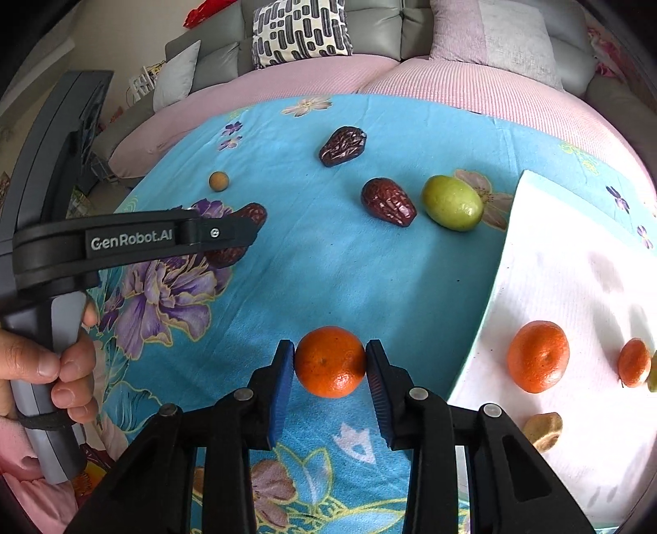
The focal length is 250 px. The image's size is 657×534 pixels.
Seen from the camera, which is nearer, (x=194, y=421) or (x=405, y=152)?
(x=194, y=421)

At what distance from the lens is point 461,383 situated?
12.0 cm

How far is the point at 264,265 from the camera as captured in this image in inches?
7.56

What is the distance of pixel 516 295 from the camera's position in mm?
134

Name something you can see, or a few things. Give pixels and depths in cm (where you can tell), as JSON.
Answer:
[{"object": "tangerine", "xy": [329, 362], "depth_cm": 10.9}, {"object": "tray", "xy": [575, 267]}, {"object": "blue cloth", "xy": [369, 279], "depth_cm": 16.7}]

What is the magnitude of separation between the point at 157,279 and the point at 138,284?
37mm

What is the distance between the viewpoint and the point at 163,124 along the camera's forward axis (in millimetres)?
724

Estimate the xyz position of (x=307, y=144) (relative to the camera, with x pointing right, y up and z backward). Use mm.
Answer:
(-24, 169, -275)

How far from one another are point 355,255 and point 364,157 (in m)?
0.129

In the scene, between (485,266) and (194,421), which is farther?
(485,266)

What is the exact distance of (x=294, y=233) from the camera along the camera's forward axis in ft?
0.661

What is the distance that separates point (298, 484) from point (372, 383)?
0.263 feet

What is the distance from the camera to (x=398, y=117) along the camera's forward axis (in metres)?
0.271

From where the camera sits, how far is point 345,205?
0.680 feet

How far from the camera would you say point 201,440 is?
0.205 feet

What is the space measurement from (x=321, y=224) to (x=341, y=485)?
0.611 ft

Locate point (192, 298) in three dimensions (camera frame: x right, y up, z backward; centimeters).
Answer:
(-11.6, -1.4, -19.3)

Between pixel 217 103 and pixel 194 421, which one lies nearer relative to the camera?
pixel 194 421
